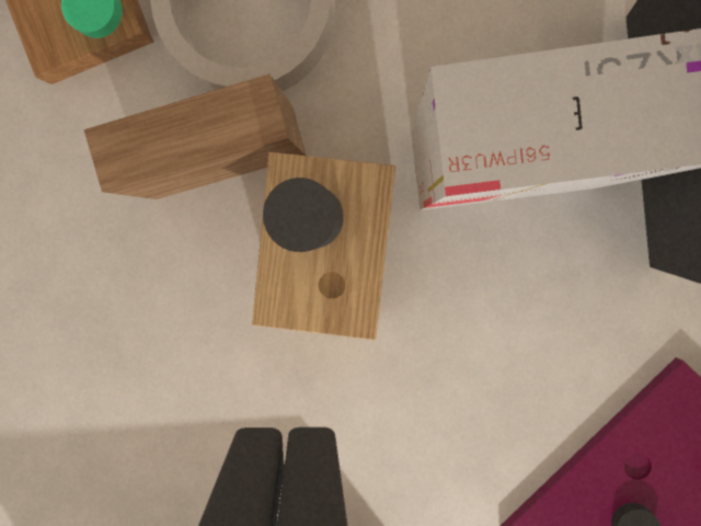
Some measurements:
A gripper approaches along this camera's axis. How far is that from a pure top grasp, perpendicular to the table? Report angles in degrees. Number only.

5

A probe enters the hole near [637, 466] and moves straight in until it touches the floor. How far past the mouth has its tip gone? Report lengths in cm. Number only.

0.3

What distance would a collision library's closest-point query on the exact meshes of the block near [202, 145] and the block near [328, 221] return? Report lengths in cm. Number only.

0.4

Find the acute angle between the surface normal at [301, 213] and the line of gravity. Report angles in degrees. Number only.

0

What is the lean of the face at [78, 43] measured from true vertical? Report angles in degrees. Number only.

90

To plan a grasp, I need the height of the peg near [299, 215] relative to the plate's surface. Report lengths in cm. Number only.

3.8

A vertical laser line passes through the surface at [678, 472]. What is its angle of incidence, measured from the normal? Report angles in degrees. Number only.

0

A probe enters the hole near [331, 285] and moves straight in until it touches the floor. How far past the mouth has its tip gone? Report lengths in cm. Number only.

0.4

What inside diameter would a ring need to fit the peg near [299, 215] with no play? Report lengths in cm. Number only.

2.9

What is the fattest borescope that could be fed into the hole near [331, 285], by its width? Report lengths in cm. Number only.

1.3

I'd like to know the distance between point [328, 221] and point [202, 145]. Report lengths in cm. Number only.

8.3

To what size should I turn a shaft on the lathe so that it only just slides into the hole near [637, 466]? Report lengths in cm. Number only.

1.5

